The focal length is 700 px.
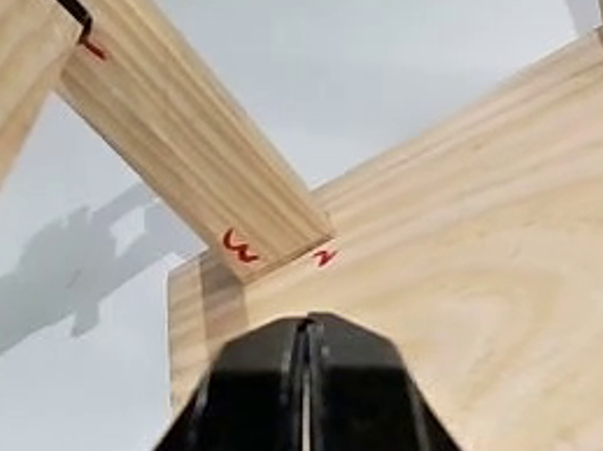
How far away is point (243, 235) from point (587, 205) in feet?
0.359

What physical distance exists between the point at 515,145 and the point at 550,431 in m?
0.099

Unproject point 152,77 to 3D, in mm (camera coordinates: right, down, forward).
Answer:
(-43, -42, 207)

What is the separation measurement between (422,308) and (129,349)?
0.470ft

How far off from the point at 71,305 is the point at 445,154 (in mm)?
198

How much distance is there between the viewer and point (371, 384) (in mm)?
77

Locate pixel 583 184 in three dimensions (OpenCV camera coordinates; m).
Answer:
(0.078, -0.011, 0.197)

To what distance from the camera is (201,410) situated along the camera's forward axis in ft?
0.241

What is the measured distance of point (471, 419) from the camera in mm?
166

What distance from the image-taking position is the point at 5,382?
1.052 ft

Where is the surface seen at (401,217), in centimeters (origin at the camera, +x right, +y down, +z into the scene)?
(3.2, -0.2, 23.0)

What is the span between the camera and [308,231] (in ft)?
0.796

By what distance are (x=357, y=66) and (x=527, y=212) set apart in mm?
172

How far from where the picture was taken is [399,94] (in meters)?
0.316

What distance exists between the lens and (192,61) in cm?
20.9

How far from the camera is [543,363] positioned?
165mm

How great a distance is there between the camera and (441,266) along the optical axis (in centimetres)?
20.4
